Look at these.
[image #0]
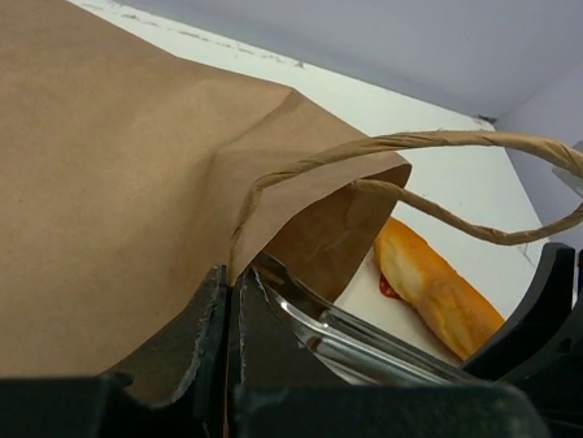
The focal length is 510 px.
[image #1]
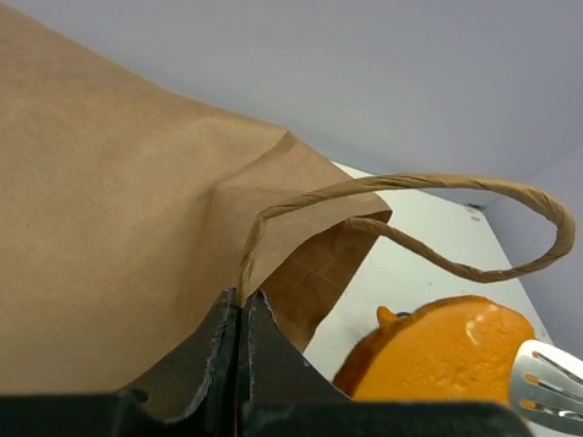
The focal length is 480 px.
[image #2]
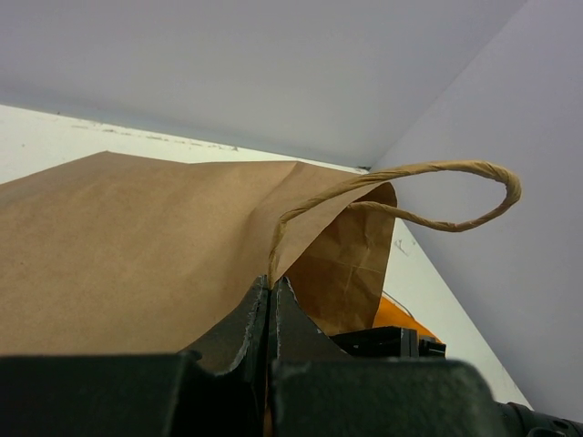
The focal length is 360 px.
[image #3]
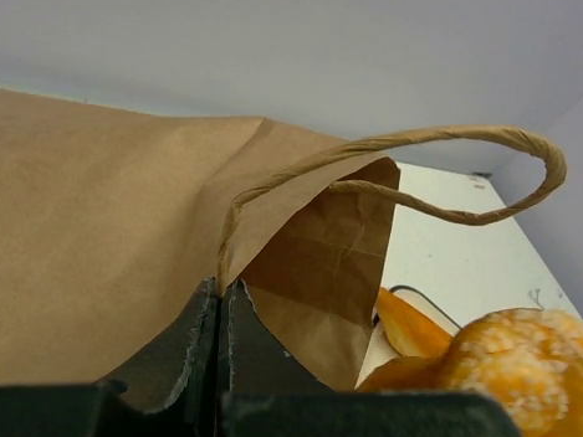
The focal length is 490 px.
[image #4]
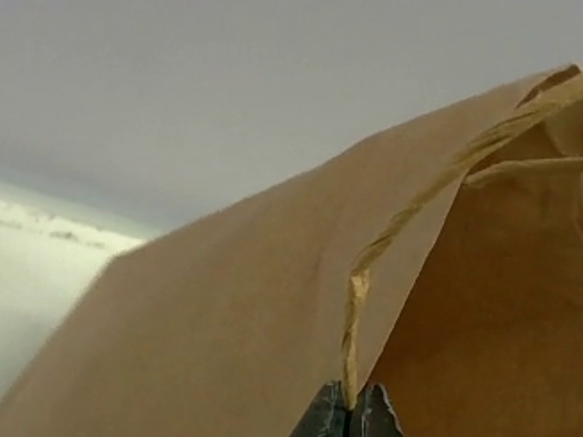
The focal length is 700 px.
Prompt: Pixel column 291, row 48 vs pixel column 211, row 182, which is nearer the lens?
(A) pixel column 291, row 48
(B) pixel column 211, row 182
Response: (A) pixel column 291, row 48

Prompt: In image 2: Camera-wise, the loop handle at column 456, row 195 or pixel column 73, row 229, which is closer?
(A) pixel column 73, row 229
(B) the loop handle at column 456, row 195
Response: (A) pixel column 73, row 229

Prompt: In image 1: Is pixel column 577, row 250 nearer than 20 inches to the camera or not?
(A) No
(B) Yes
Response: (A) No

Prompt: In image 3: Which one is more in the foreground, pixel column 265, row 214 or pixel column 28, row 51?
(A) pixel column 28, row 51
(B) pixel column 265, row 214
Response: (B) pixel column 265, row 214

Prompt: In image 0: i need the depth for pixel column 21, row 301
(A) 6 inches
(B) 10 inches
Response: (B) 10 inches

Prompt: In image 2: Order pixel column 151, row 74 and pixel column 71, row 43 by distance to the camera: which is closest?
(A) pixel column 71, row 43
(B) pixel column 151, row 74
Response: (A) pixel column 71, row 43

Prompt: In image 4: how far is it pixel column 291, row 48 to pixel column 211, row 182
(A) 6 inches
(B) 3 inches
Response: (A) 6 inches

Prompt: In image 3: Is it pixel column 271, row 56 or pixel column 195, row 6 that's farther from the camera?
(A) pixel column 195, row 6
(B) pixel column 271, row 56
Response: (B) pixel column 271, row 56

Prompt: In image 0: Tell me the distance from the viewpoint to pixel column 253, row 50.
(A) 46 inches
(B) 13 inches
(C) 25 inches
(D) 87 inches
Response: (C) 25 inches

